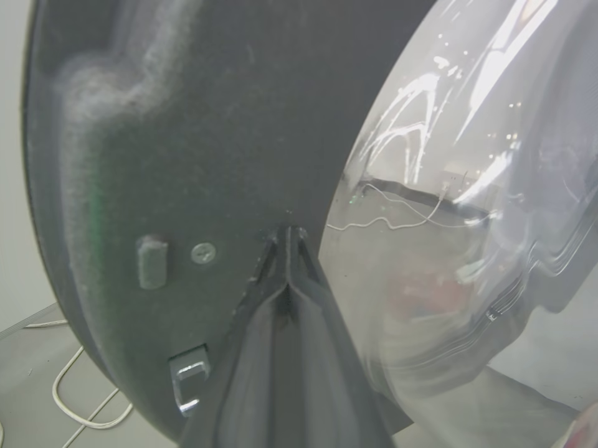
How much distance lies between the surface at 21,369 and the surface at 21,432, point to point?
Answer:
~7 in
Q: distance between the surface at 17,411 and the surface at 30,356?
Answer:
~6 in
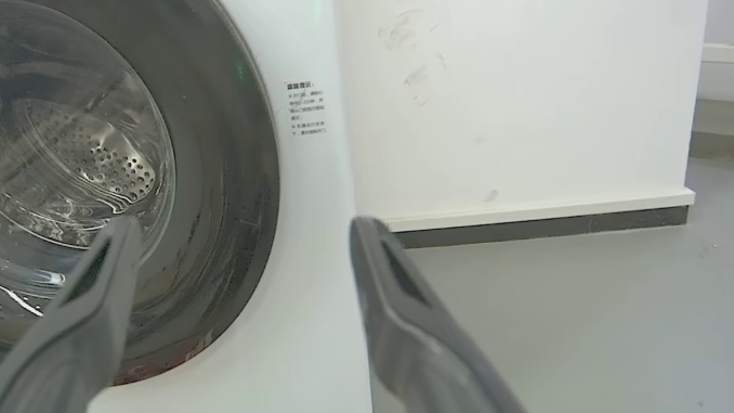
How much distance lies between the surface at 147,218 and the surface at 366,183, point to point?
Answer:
~26 in
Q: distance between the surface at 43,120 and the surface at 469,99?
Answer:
~32 in
